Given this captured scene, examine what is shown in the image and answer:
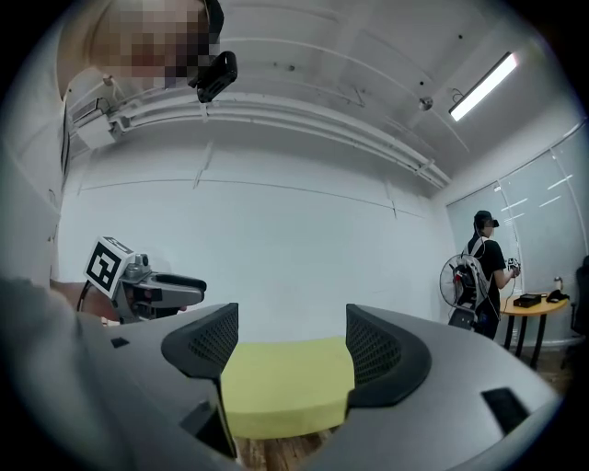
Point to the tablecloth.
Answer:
[286, 385]

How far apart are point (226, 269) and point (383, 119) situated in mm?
2581

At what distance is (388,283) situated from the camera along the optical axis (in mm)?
1351

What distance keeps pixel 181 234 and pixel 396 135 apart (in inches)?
119.52

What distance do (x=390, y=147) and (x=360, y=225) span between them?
1111 millimetres

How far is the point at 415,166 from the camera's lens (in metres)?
1.515

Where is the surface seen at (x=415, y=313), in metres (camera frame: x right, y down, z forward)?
(1.584, 1.027, 1.331)

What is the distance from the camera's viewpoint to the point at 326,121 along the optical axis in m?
1.174

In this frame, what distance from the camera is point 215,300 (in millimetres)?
939

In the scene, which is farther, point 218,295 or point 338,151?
point 338,151

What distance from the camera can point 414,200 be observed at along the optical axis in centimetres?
192.2

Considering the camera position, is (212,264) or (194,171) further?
(194,171)

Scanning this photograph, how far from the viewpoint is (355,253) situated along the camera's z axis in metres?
1.350

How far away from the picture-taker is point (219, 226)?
1.093 m

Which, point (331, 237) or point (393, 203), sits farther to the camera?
point (393, 203)

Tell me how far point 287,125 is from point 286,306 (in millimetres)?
1683

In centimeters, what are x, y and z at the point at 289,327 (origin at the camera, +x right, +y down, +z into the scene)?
(-4.0, 76.8, 102.2)

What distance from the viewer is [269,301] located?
1.045 meters
